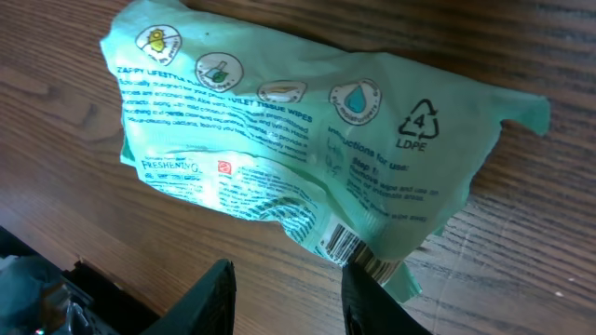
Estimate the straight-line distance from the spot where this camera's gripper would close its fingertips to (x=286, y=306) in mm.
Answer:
88

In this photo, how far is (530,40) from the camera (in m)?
0.072

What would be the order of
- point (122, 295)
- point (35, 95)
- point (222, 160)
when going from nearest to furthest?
point (222, 160), point (35, 95), point (122, 295)

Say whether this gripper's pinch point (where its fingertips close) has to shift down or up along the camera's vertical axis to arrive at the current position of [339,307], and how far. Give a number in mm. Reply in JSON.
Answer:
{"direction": "down", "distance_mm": 35}

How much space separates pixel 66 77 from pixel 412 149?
190 millimetres

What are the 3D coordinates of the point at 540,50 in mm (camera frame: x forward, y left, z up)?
(72, -59, 28)

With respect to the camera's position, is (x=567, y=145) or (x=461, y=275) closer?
(x=567, y=145)

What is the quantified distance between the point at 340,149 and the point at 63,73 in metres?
0.174

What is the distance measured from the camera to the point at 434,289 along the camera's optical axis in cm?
11.8

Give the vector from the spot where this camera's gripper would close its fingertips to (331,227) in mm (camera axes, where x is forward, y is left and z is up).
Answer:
(1, -11, 15)

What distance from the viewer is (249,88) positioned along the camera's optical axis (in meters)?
0.084

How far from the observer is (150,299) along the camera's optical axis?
0.265m

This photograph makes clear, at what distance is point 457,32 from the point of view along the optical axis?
0.078 m

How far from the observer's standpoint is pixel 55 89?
7.13 inches

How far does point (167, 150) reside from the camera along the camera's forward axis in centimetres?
10.3

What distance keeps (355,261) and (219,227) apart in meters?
0.094

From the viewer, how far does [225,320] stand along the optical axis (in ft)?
0.274

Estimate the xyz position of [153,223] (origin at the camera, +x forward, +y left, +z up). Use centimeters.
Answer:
(20.0, 9.4, -3.8)

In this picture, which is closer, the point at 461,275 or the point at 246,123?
the point at 246,123

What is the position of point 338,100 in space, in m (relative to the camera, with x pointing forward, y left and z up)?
(0.078, -0.011, 0.017)

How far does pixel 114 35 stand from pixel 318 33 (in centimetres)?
6.0

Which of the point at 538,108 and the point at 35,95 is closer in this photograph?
the point at 538,108

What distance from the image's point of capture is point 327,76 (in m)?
0.082

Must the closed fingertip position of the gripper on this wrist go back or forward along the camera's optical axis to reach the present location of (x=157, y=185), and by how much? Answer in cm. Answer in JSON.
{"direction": "forward", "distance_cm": 2.0}

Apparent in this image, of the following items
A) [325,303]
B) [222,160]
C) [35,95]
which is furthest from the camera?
[35,95]

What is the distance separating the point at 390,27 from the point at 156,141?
8.1cm

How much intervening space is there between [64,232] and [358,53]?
1.082ft
